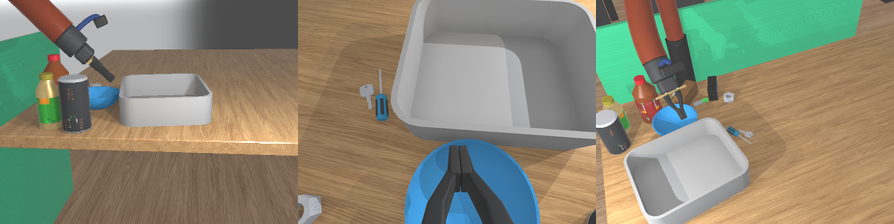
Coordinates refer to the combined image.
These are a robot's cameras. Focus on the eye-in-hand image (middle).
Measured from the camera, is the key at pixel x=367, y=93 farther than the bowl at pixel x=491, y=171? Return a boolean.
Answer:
True
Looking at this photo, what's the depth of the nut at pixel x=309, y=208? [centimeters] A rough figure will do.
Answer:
17
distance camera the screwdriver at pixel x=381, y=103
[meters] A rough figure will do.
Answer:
0.22
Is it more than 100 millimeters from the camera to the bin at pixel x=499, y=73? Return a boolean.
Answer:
True
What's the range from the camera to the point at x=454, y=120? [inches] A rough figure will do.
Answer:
9
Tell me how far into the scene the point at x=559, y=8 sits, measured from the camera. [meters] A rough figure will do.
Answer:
0.24
